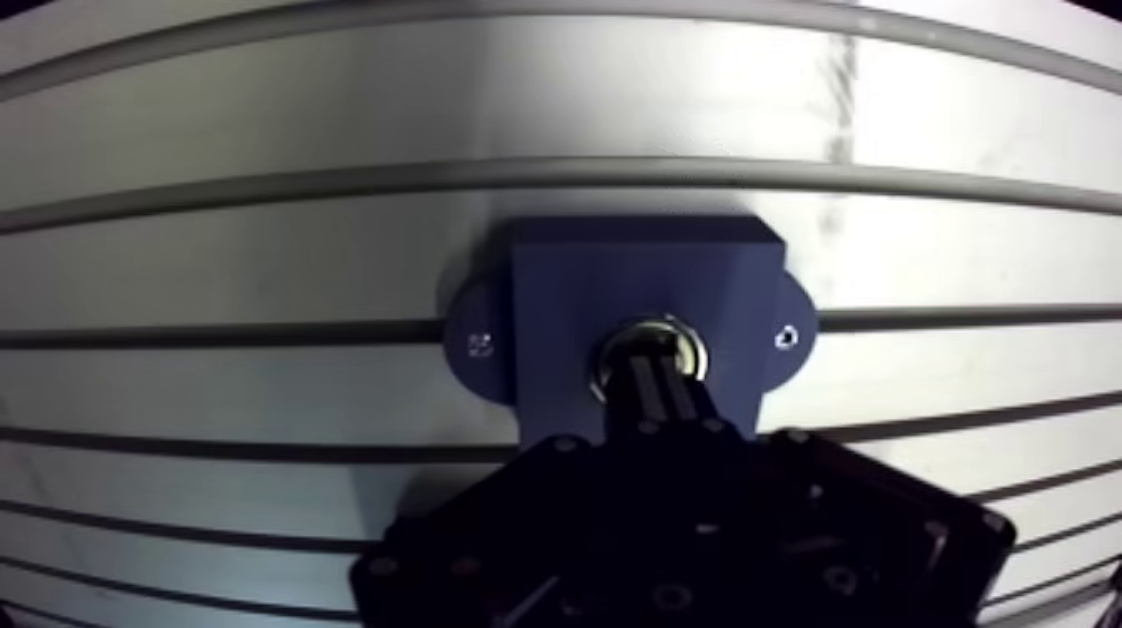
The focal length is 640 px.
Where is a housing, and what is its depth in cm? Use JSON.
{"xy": [568, 301], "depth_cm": 17.2}
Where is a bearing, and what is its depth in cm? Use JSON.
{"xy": [688, 339], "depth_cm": 17.6}
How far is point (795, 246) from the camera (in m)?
0.190
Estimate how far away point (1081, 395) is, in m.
0.222
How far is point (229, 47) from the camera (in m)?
0.159
